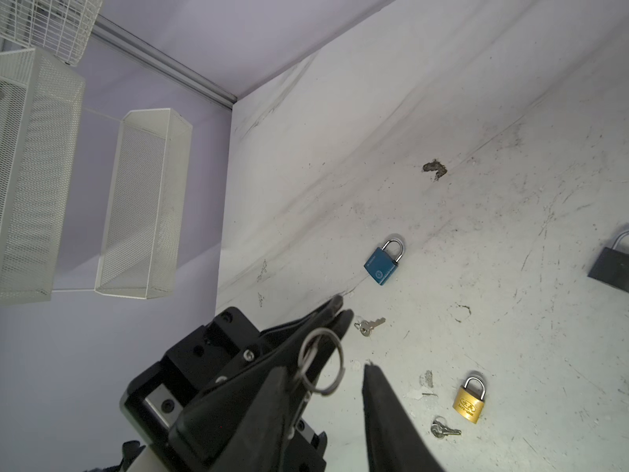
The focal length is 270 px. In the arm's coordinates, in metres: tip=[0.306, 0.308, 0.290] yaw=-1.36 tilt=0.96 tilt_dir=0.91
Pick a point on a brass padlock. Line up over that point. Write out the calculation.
Brass padlock: at (471, 398)
Where the gripper would land: (485, 317)
Gap right in the picture ~ -0.020 m
Gap up in the picture ~ -0.079 m
Picture right, in the arm's axes = (cos(yaw), sin(yaw)) = (cos(-1.36), sin(-1.36)) = (0.209, -0.978)
Picture up, in the arm's axes = (-sin(yaw), cos(yaw)) = (0.978, 0.209)
Move = gap right * picture right + gap up * picture up = -0.020 * (0.209, -0.978) + (-0.079) * (0.978, 0.209) = (-0.081, 0.003) m
New position = tip + move = (0.306, 0.308) + (-0.081, 0.003) = (0.225, 0.311) m
Distance to move = sqrt((-0.081)**2 + 0.003**2) = 0.081 m
Lined up before moving (within 0.02 m)? 0.081 >= 0.02, so no
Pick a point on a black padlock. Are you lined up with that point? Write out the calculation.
Black padlock: at (622, 266)
Where the gripper would land: (485, 317)
Gap right in the picture ~ 0.108 m
Gap up in the picture ~ 0.045 m
Picture right, in the arm's axes = (cos(yaw), sin(yaw)) = (cos(-1.36), sin(-1.36)) = (0.209, -0.978)
Picture up, in the arm's axes = (-sin(yaw), cos(yaw)) = (0.978, 0.209)
Move = gap right * picture right + gap up * picture up = 0.108 * (0.209, -0.978) + 0.045 * (0.978, 0.209) = (0.067, -0.096) m
New position = tip + move = (0.306, 0.308) + (0.067, -0.096) = (0.373, 0.212) m
Distance to move = sqrt(0.067**2 + (-0.096)**2) = 0.117 m
Lined up (within 0.02 m)? 0.117 >= 0.02, so no
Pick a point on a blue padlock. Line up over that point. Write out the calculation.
Blue padlock: at (383, 262)
Where the gripper would land: (485, 317)
Gap right in the picture ~ -0.113 m
Gap up in the picture ~ 0.061 m
Picture right, in the arm's axes = (cos(yaw), sin(yaw)) = (cos(-1.36), sin(-1.36)) = (0.209, -0.978)
Picture up, in the arm's axes = (-sin(yaw), cos(yaw)) = (0.978, 0.209)
Move = gap right * picture right + gap up * picture up = -0.113 * (0.209, -0.978) + 0.061 * (0.978, 0.209) = (0.036, 0.123) m
New position = tip + move = (0.306, 0.308) + (0.036, 0.123) = (0.342, 0.431) m
Distance to move = sqrt(0.036**2 + 0.123**2) = 0.128 m
Lined up before moving (within 0.02 m)? 0.128 >= 0.02, so no
